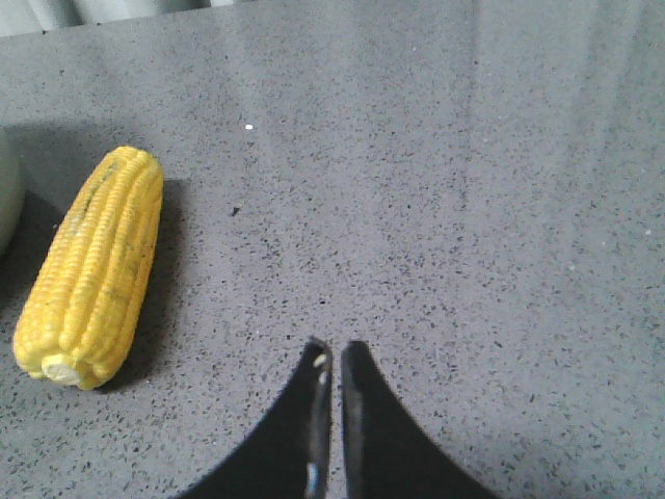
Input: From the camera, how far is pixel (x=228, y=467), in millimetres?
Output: 70 mm.
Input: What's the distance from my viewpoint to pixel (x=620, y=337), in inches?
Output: 9.4 in.
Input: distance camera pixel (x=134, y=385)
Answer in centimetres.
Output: 25.2 cm.
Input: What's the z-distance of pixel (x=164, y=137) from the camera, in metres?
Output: 0.404 m.
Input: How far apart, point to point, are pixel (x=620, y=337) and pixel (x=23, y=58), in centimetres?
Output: 59.8 cm.
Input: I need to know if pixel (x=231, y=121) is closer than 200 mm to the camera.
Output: No.
